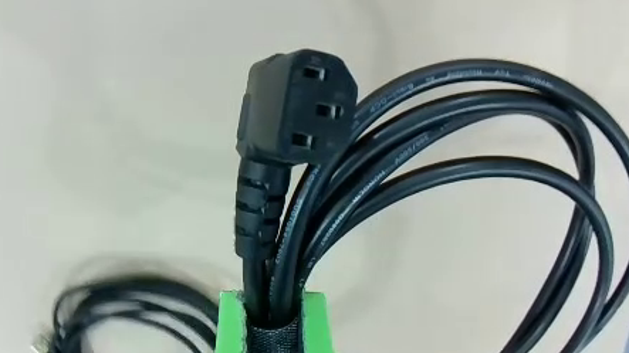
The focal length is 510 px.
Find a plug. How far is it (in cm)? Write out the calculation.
Pixel: (301, 92)
Edge pixels: (288, 165), (308, 49)
Apparent size = √((308 - 288)² + (165 - 49)²) = 118 px
Physical size ≈ 2.6 cm
Depth = focal length · physical size / apparent size = 510 · 2.6 / 118 = 11.2 cm
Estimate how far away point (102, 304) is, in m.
0.301
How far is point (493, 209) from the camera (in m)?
0.271
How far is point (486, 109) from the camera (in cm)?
12.6
